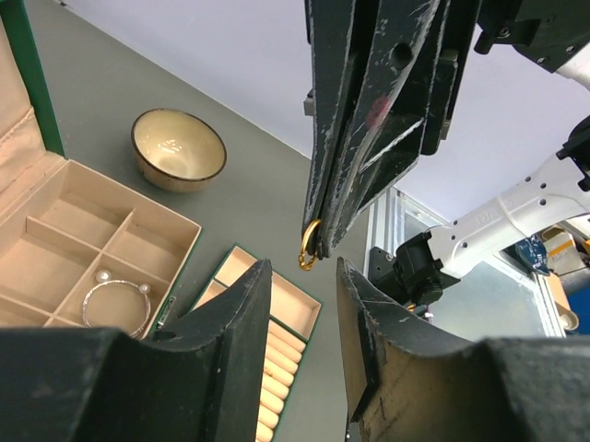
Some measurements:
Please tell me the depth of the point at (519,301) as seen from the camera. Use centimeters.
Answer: 84.7 centimeters.
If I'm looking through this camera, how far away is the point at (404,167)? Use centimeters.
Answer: Around 17.7 centimeters.
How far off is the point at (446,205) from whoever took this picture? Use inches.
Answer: Close to 34.0 inches.
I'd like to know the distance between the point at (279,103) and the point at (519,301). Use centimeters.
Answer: Approximately 71.8 centimeters.
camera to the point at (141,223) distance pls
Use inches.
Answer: Looks like 17.7 inches.
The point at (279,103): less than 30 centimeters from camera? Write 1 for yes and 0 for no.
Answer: 0
